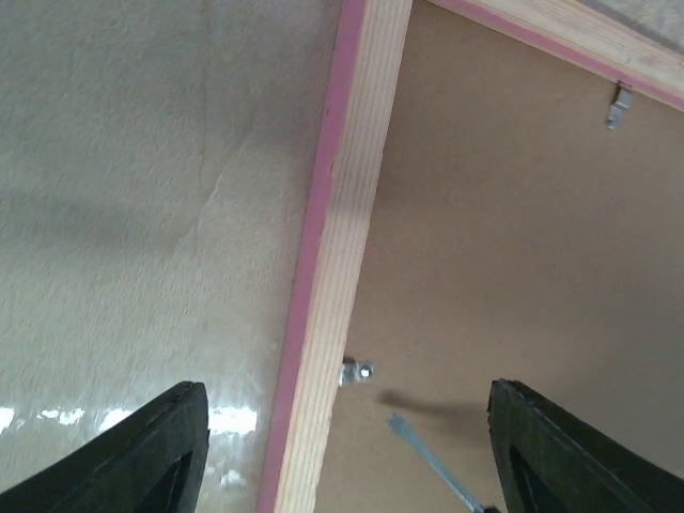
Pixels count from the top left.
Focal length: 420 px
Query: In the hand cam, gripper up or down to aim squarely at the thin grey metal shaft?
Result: Down
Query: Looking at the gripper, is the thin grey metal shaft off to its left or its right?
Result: Right
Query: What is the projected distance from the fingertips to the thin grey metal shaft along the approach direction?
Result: Approx. 0.051 m
